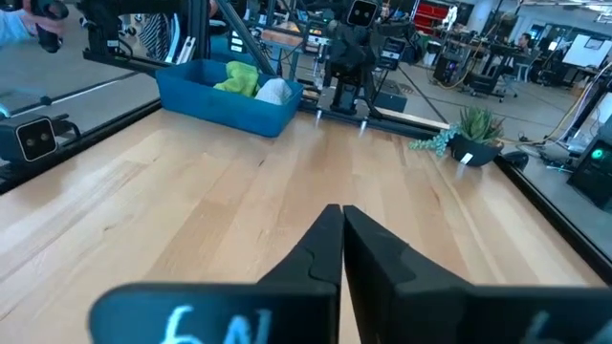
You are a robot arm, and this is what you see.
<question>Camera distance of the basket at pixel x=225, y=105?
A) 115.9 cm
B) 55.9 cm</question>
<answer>B</answer>
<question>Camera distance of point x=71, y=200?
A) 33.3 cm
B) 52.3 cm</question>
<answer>A</answer>
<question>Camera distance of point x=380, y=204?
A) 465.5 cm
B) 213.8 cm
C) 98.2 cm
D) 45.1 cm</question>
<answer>D</answer>
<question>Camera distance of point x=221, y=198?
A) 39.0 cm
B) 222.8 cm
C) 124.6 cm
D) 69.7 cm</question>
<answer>A</answer>
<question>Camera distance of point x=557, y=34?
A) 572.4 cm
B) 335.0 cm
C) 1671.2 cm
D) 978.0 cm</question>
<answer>B</answer>
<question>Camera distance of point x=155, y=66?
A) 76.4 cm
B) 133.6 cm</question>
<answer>A</answer>
